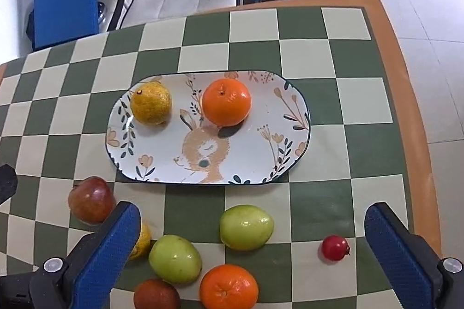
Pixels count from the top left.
Sorting the orange at [229, 291] and the green fruit at [247, 226] by pixel row counted from the top, largest first, which ends up first in the list: the green fruit at [247, 226] or the orange at [229, 291]?
The orange
Is the arm more likely to bump nearby things while moving the patterned oval plate at [185, 149] than while moving the green fruit at [247, 226]?
Yes
Cropping slivers off the image's lower edge, which object is lost sooner, the green fruit at [247, 226] or the orange at [229, 291]?
The orange
